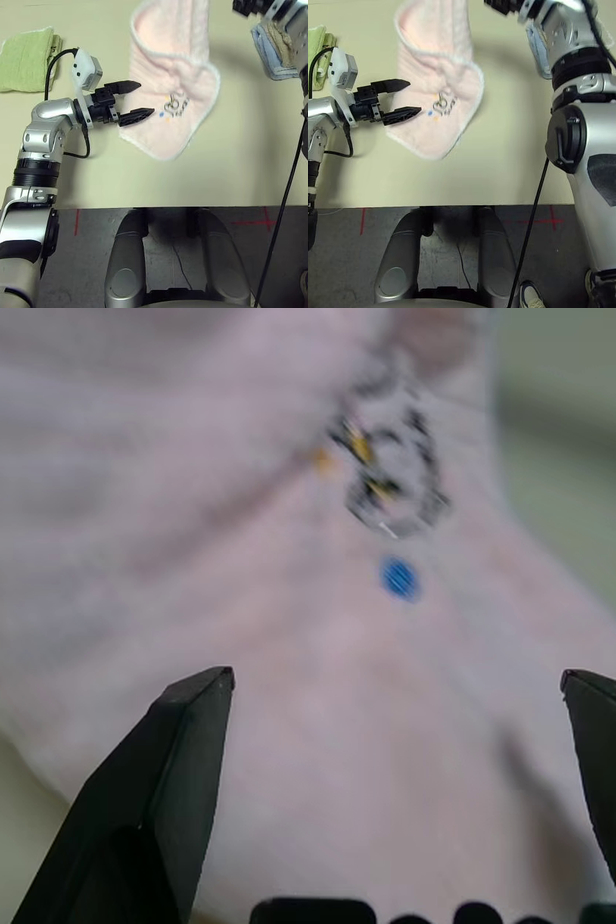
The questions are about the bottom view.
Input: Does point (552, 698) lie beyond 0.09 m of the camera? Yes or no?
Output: Yes
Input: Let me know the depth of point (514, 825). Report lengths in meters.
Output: 0.153
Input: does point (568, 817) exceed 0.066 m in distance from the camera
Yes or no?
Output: Yes
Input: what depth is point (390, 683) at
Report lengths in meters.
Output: 0.178
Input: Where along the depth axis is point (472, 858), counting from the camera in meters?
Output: 0.146
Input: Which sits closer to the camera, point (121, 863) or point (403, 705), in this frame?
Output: point (121, 863)
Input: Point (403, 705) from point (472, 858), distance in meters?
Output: 0.047
